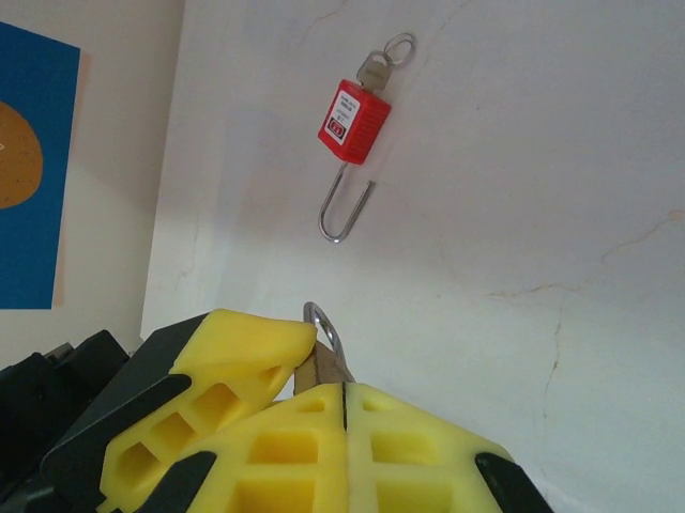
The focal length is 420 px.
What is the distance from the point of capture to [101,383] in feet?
0.473

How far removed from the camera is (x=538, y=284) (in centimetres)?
19.3

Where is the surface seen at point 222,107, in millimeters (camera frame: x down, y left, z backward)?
(-182, 144, -509)

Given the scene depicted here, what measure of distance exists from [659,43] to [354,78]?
0.194 metres

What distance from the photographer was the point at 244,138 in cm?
45.3

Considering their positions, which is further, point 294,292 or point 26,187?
point 26,187

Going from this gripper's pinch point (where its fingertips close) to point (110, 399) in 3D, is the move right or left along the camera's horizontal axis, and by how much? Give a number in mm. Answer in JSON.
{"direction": "left", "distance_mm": 60}

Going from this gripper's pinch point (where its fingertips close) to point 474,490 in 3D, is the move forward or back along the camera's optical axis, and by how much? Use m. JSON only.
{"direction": "back", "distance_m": 0.039}

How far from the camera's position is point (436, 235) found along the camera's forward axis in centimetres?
24.1

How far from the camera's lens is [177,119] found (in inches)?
25.62

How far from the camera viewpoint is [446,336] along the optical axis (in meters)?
0.230

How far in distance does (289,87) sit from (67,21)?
484mm

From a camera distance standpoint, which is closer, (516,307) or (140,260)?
(516,307)

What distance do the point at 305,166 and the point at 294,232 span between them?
0.186ft

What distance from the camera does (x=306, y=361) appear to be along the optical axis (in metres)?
0.114

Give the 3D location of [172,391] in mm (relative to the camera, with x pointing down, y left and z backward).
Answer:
(34, 42, -104)

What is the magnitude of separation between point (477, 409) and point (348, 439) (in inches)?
6.57

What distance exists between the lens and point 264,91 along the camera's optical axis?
42.6 cm

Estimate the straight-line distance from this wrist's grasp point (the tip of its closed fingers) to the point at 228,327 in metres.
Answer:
0.046

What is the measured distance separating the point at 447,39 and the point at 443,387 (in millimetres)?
201

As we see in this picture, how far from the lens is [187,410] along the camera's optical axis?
4.20 inches

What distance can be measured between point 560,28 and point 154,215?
27.34 inches

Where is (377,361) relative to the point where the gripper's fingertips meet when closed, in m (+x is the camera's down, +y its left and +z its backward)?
(0.034, -0.022, -0.176)

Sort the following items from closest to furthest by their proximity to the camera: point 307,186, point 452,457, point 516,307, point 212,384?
point 452,457 → point 212,384 → point 516,307 → point 307,186

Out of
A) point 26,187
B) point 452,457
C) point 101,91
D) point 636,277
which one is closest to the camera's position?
point 452,457

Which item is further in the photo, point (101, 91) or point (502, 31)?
point (101, 91)

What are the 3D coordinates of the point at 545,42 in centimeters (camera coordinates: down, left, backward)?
(-10.3, -9.9, -20.0)
